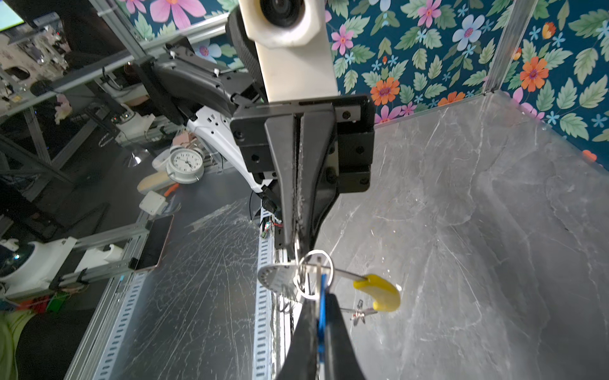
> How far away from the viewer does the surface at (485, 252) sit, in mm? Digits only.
447
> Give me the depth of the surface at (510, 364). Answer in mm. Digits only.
345
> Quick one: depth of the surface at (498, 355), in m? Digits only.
0.354
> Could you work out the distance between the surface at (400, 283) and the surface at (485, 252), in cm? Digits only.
18.8
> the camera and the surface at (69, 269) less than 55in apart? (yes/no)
Yes
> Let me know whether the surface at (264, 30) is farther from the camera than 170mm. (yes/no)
No
